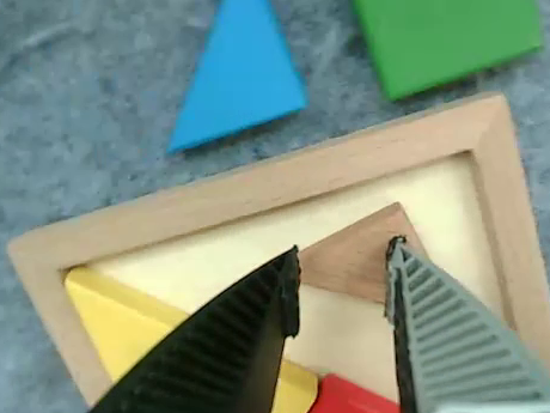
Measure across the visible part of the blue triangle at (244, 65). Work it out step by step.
Physical span ≈ 2.3 cm
Endpoints: (203, 50), (304, 87)
Span in the image = √((304 - 203)² + (87 - 50)²) = 108 px
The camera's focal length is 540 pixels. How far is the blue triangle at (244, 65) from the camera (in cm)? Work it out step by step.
Distance from the camera = focal length · physical span / span in the image = 540 · 2.3 / 108 = 11.5 cm
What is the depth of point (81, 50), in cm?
12.3
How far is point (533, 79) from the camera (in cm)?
12.4
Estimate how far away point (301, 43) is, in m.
0.12
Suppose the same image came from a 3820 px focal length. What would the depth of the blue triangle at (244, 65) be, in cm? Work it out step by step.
Distance from the camera = focal length · physical span / span in the image = 3820 · 2.3 / 108 = 81.4 cm
